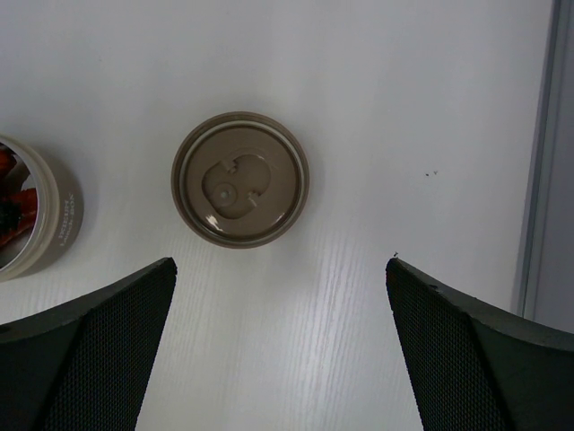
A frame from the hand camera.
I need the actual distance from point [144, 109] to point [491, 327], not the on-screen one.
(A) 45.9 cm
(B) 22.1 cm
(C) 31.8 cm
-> C
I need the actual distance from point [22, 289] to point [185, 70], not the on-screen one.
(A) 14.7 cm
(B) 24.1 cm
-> B
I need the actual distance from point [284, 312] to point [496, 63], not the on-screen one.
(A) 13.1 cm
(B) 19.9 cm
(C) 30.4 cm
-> C
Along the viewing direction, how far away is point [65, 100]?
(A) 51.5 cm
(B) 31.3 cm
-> B
